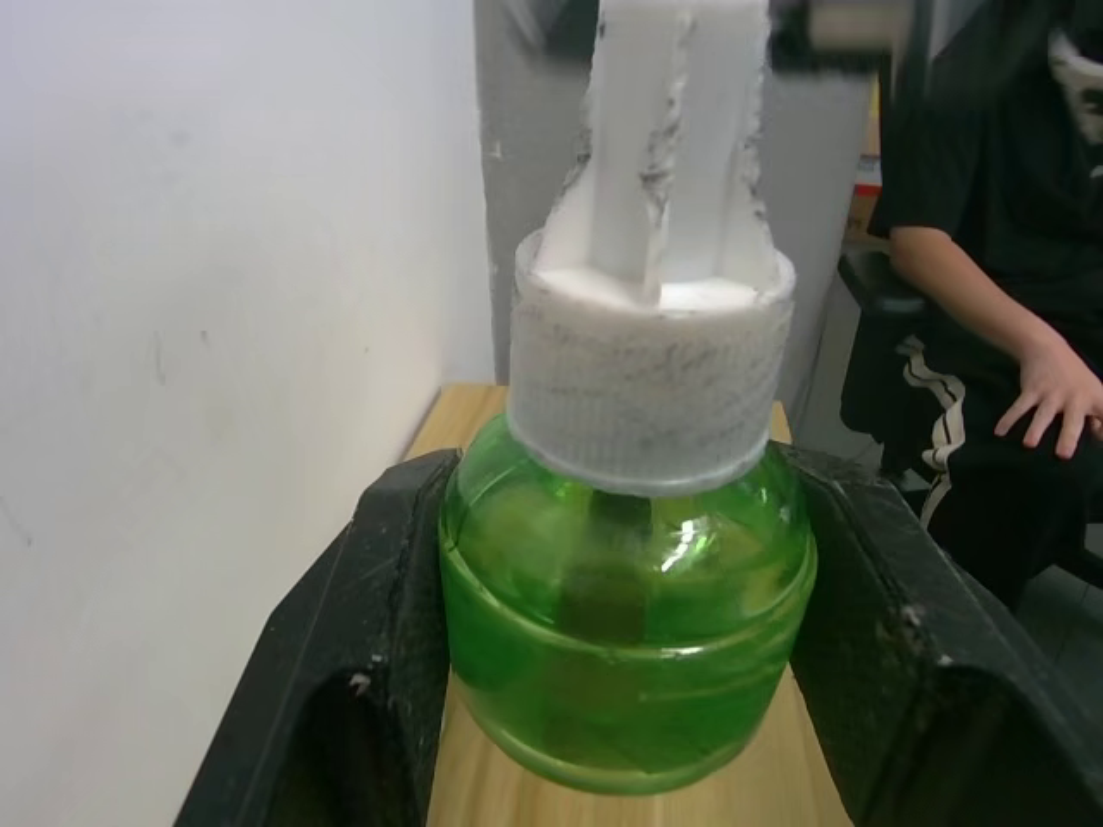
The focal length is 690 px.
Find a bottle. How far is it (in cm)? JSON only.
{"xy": [629, 603], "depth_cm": 6.4}
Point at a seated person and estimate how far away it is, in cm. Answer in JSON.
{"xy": [1000, 329], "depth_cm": 87.4}
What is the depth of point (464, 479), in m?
0.075
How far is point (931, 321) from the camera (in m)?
0.945
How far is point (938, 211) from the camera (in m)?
0.918
